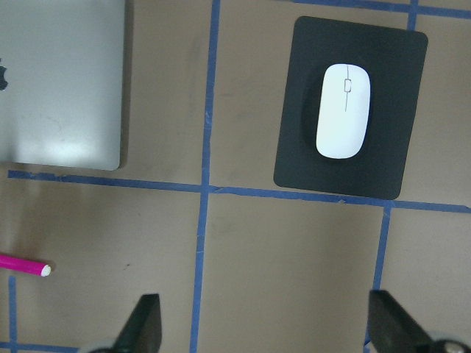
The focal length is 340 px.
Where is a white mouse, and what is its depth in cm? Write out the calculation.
Position in the image: (344, 109)
Endpoints: (338, 158), (349, 64)
Apparent span = √((349 - 338)² + (158 - 64)²) = 95 px
Physical span ≈ 11.1 cm
Depth = focal length · physical span / apparent span = 340 · 11.1 / 95 = 39.7 cm
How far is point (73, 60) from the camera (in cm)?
40.6
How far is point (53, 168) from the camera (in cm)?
43.1
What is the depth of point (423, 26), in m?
0.412
